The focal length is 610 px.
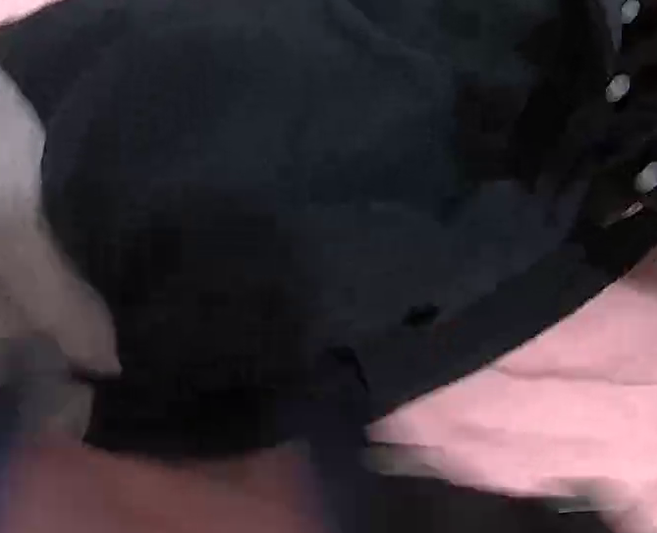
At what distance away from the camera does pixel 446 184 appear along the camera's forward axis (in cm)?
18.0

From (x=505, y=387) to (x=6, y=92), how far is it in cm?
16.3

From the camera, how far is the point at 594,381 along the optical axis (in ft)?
0.608

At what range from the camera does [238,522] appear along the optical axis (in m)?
0.146

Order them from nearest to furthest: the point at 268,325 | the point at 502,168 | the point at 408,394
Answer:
the point at 268,325
the point at 408,394
the point at 502,168

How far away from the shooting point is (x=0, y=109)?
124 mm

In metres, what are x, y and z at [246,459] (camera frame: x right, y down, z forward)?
(-0.019, 0.051, 0.154)

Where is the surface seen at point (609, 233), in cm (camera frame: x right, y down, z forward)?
(10.4, -0.9, 20.3)

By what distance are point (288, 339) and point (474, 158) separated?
93 millimetres

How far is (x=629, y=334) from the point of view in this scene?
19.7cm

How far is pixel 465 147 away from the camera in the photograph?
0.618ft

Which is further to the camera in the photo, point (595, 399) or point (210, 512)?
point (595, 399)

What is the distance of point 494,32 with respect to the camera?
0.209m

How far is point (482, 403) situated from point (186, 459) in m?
0.087

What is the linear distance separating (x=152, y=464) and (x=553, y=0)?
0.227 meters

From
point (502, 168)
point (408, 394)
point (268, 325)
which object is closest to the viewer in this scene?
point (268, 325)

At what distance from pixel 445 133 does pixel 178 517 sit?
13.3 centimetres

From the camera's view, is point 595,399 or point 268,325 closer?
point 268,325

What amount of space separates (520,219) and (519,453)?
0.236 feet

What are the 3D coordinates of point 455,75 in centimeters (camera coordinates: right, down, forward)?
(4.4, -6.1, 19.0)

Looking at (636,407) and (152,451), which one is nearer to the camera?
(152,451)

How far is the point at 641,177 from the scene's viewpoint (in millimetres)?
168

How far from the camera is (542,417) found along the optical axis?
0.176 metres
